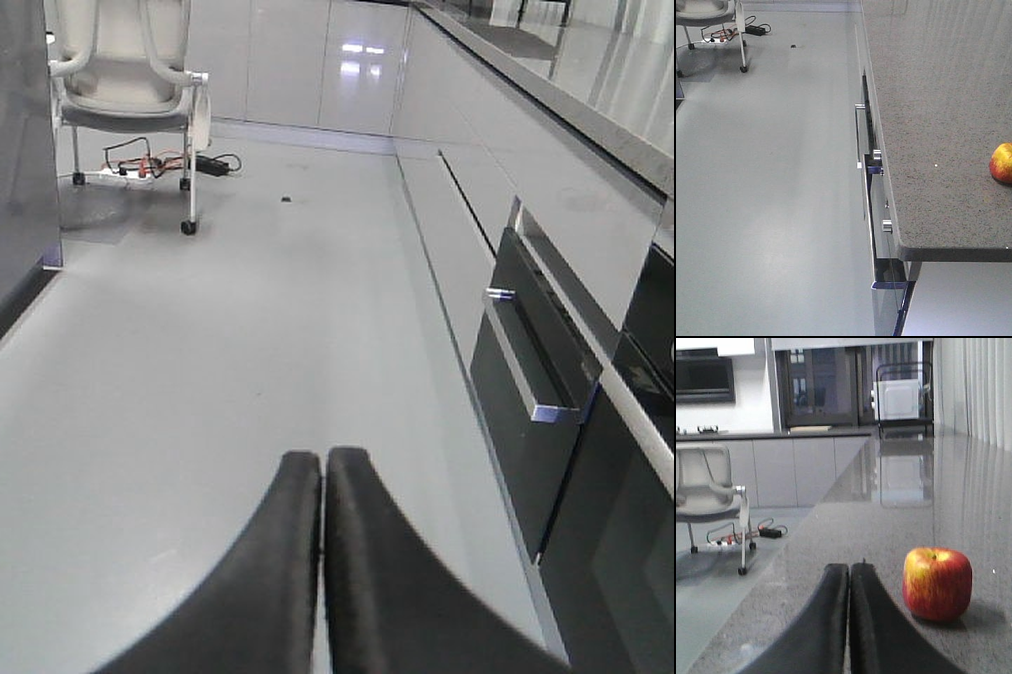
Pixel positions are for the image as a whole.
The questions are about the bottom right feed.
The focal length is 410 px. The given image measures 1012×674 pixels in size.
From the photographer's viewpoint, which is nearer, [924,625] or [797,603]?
[924,625]

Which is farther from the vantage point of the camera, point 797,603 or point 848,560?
point 848,560

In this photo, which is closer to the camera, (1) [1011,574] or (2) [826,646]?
(2) [826,646]

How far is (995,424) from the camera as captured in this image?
193.8 cm

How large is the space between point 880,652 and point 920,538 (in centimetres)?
60.4

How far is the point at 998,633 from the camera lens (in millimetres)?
384

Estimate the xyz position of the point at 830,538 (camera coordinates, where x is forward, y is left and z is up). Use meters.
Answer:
(0.697, 0.023, -0.056)

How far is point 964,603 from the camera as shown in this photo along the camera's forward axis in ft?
1.301

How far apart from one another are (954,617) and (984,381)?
1.917 m

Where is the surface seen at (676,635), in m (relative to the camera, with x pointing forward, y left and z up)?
(2.061, 0.820, -0.633)

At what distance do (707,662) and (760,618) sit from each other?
3.21 inches

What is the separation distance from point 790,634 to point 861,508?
2.652ft

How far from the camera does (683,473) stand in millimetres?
2596

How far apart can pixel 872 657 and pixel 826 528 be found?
2.243ft

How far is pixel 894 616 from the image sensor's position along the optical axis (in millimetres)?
93

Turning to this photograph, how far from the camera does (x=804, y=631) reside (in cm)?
8.5

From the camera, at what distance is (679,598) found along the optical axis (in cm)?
246.9

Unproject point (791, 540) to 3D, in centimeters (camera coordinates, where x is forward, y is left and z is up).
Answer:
(70.0, 8.9, -5.9)

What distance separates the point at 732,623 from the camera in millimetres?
433

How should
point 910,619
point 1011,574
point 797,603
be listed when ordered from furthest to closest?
point 1011,574
point 797,603
point 910,619

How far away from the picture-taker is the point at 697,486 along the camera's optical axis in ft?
8.604

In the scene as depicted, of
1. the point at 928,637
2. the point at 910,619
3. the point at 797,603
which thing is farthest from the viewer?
the point at 797,603

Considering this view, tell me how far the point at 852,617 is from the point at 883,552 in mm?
517
